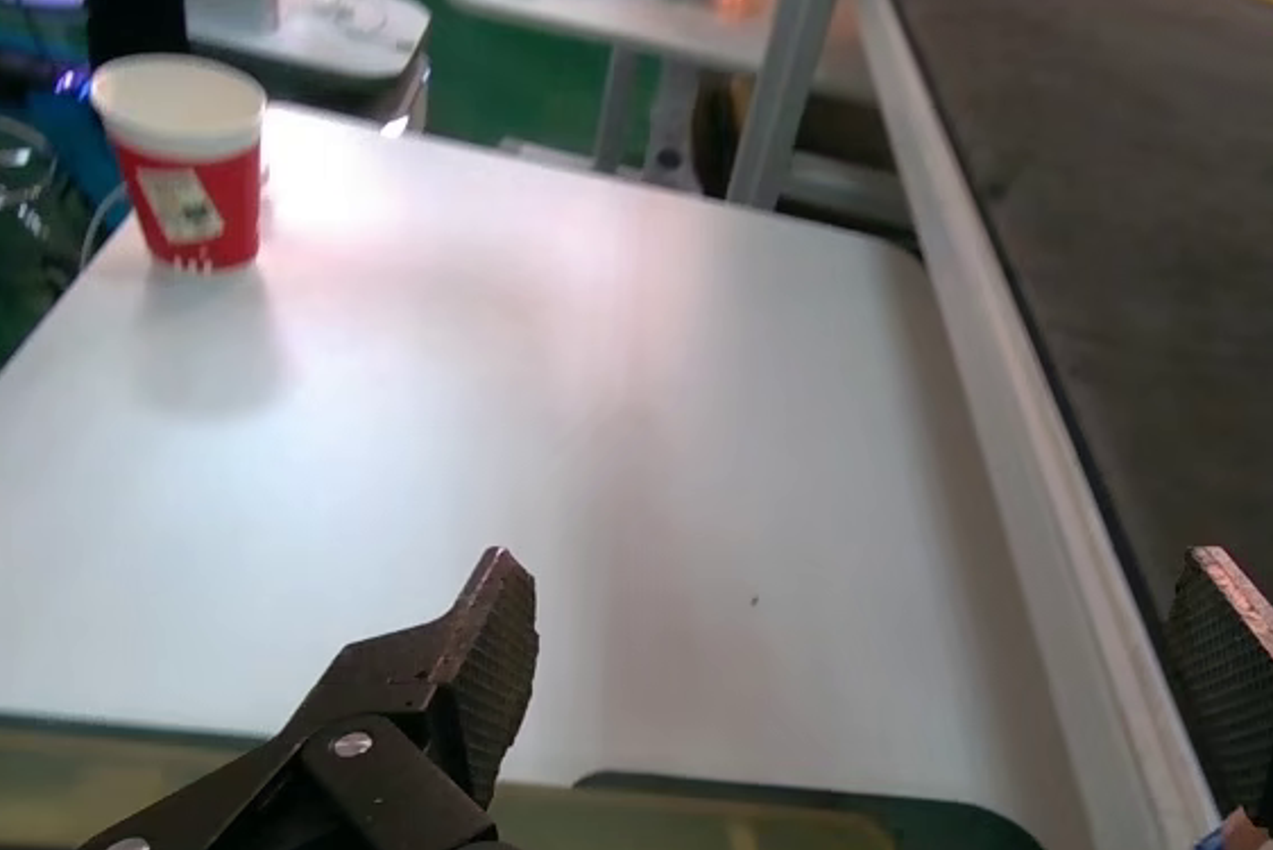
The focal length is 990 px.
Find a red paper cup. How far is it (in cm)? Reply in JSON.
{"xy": [191, 155], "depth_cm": 54.6}
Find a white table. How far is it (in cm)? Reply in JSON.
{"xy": [499, 418], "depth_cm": 58.5}
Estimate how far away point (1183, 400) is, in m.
0.36
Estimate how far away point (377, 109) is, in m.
1.94
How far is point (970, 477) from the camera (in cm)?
65.4
